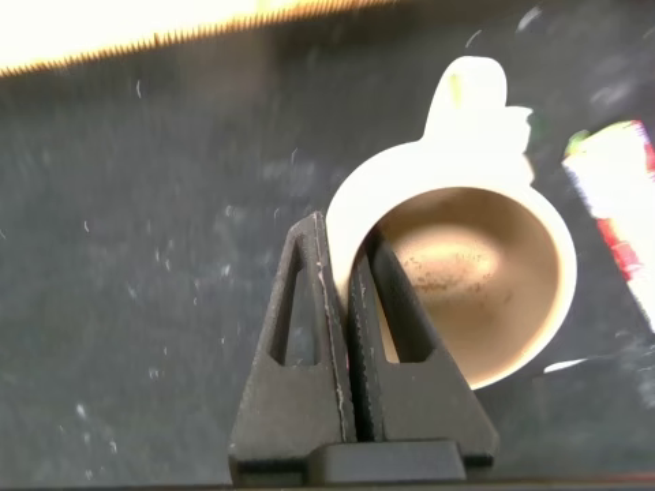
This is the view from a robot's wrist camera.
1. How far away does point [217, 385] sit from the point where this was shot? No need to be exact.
~238 mm.
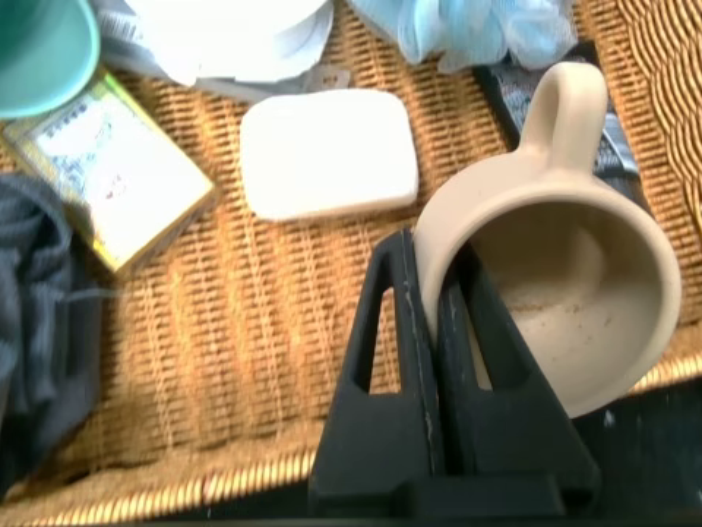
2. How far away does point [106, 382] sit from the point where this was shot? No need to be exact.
~236 mm.
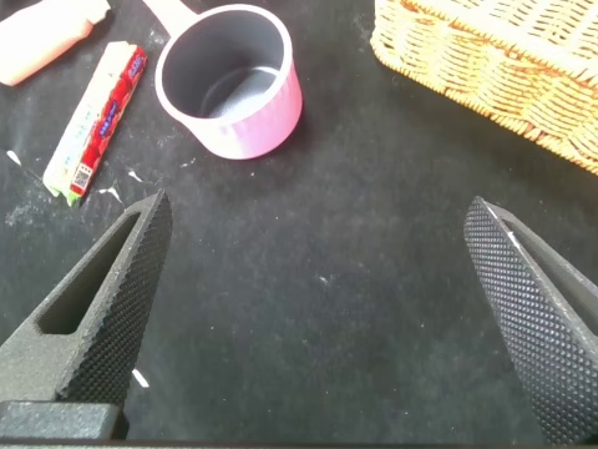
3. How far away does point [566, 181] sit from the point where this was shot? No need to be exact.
~234 mm.
